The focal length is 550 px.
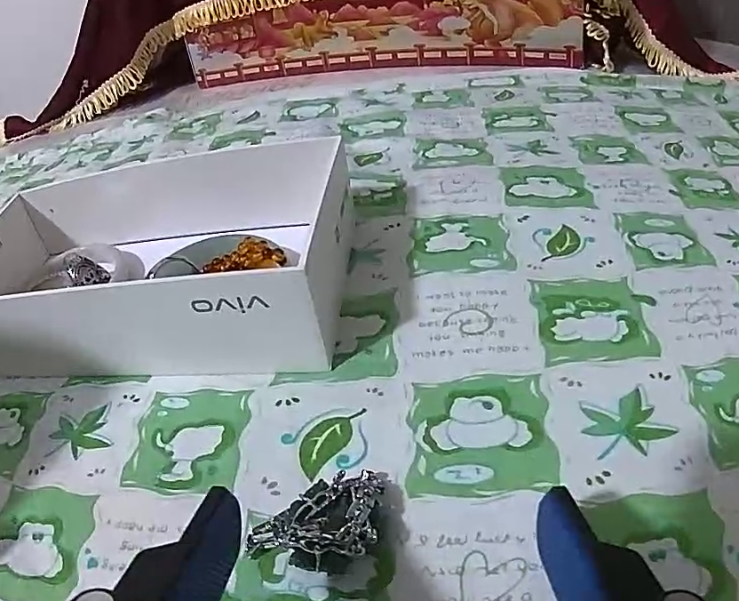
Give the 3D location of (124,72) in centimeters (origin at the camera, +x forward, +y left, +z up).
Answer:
(51.9, 26.6, 25.5)

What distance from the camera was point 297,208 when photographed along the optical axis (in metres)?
0.25

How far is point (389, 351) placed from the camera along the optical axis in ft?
0.62

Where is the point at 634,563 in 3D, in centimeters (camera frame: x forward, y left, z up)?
(7.7, -4.5, -4.4)

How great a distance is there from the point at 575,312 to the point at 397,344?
2.62 inches

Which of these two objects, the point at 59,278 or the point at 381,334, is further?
the point at 59,278

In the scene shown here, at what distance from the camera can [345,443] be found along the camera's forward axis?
16.2 cm

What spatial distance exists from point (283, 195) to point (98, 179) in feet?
0.32

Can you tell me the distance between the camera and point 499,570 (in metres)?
0.12

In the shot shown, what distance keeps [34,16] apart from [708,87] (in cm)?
98.9

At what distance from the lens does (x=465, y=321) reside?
0.20 meters

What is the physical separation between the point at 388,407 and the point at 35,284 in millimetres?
209

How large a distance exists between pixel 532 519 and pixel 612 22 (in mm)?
475

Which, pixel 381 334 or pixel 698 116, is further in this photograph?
pixel 698 116

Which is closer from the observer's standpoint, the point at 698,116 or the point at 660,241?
the point at 660,241

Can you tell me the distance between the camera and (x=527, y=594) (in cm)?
11.7

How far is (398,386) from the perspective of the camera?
0.18 m

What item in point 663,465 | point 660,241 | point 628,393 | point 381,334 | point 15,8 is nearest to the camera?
point 663,465

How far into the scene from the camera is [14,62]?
0.79 m

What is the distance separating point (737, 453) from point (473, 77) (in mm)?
359

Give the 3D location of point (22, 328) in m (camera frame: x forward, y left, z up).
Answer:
(0.186, 0.138, -0.008)

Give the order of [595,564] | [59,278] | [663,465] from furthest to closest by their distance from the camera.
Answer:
1. [59,278]
2. [663,465]
3. [595,564]

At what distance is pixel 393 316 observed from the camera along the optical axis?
0.20 metres
